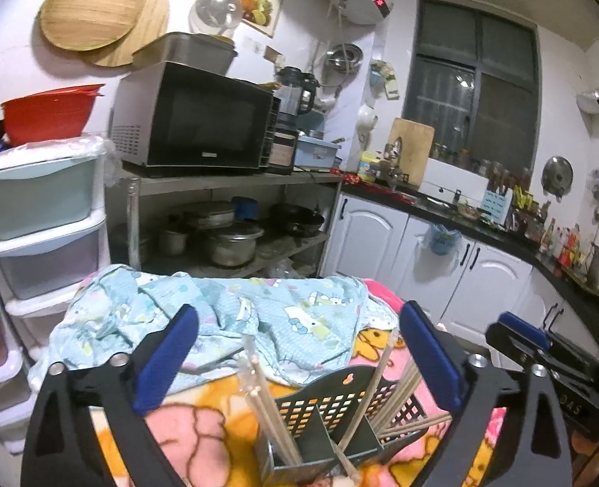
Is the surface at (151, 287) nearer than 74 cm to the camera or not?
yes
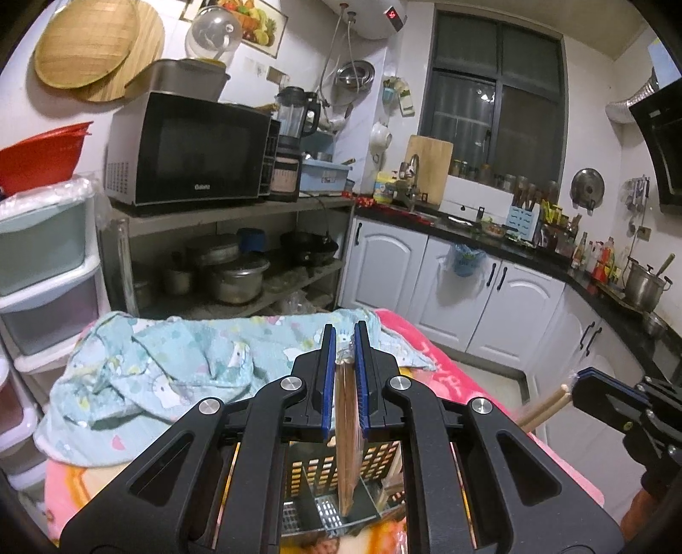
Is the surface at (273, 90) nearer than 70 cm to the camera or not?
no
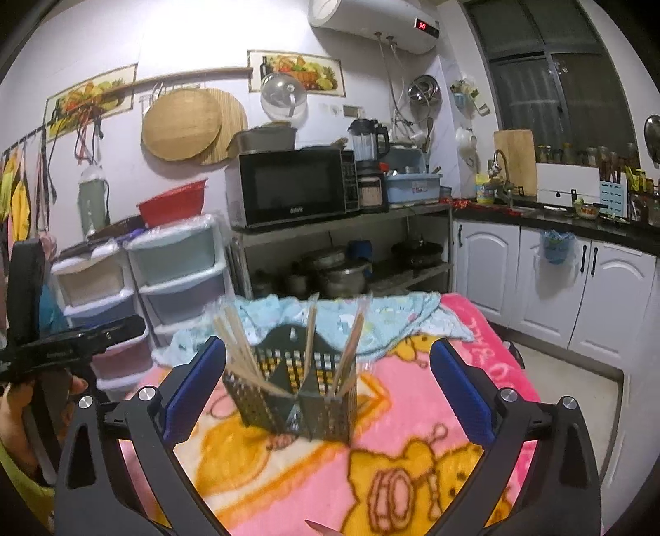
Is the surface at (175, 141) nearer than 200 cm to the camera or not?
yes
